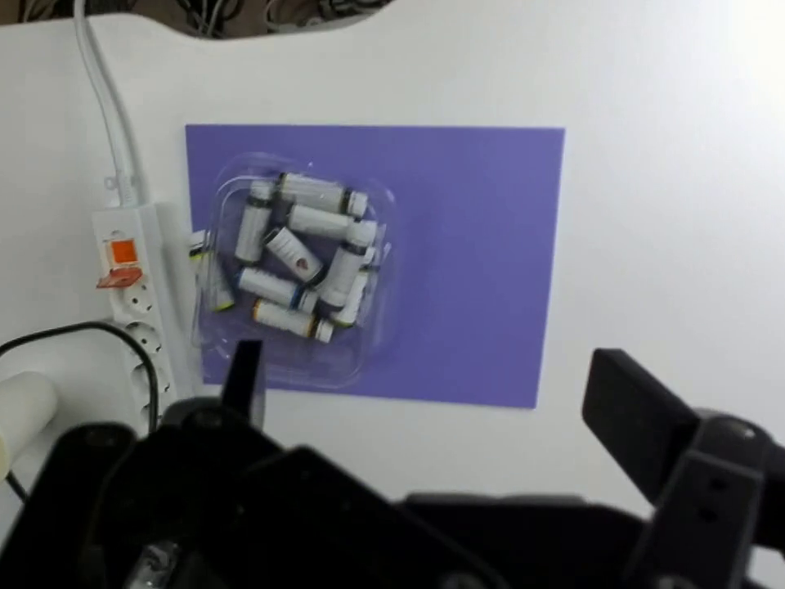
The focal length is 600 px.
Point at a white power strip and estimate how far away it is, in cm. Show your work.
Location: (144, 303)
Endpoints: (113, 315), (176, 303)
Apparent span = √((176 − 113)² + (315 − 303)²) = 64 px
True span ≈ 5.9 cm
Depth = focal length × true span ÷ apparent span = 600 × 5.9 ÷ 64 = 55.3 cm
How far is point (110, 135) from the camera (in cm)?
54.1
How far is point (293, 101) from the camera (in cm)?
52.0
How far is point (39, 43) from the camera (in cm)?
53.8
